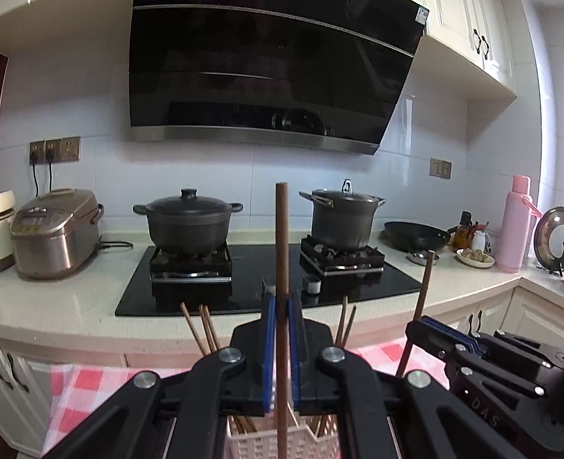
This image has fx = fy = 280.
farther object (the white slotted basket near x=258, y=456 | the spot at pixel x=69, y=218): the spot at pixel x=69, y=218
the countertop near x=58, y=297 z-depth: 49 centimetres
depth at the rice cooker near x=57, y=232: 53 centimetres
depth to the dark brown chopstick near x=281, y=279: 12 centimetres
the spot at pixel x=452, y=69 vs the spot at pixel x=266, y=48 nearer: the spot at pixel x=266, y=48
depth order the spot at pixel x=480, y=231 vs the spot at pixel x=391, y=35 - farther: the spot at pixel x=480, y=231
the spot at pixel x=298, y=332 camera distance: 9 centimetres
